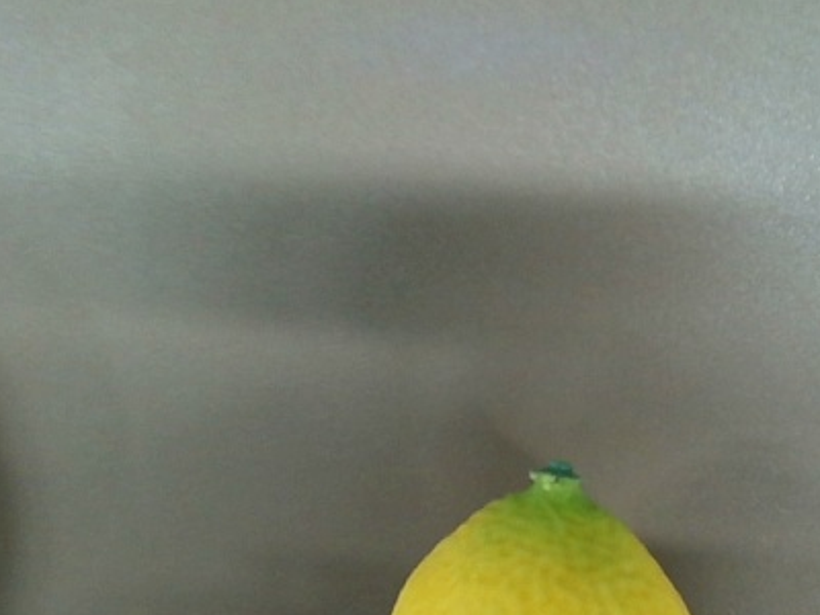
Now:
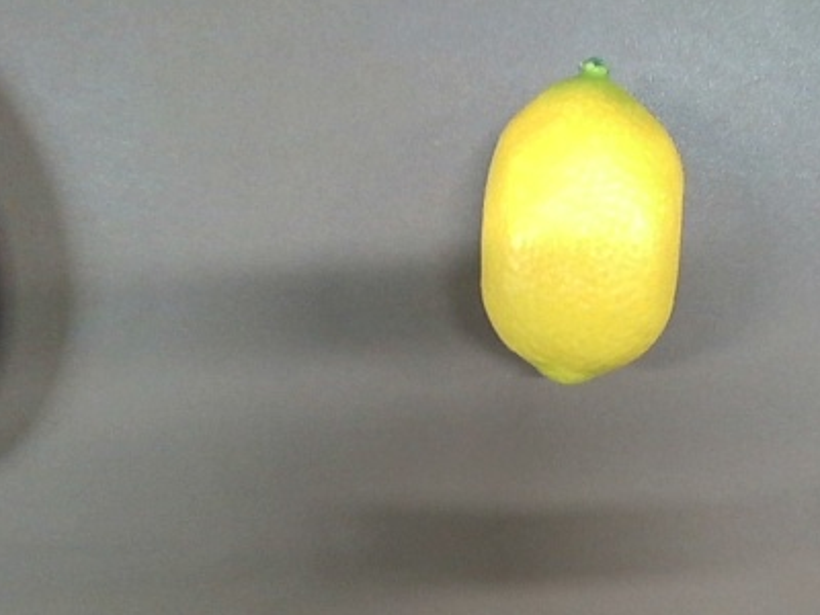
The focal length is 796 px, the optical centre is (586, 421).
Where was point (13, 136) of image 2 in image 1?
out of view
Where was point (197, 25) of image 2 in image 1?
[206, 326]
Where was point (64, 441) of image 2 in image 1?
out of view
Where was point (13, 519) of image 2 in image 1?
out of view
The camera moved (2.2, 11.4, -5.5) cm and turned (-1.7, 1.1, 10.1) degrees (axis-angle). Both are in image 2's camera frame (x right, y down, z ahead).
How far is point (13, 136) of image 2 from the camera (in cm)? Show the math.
In image 1: out of view, so can't triangulate
Depth by eye ≈ 26.1 cm
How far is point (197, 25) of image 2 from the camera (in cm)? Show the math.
In image 1: (206, 326)
Lens distortion: small
With the camera's turn undone = (206, 326) rotated by (1.7, -1.1, -10.1) degrees = (173, 371)
Parallax in y = 371 - 25 = 346 px
Pixels from centre = 371 - 421 = -50 px
Depth = (focal length · move down - pixels from centre · move ahead) / parallax = (796 · 11.4 - (-50) · (-5.5)) / 346 = (9074.4 - 275) / 346 = 8799.4 / 346 = 25.4 cm
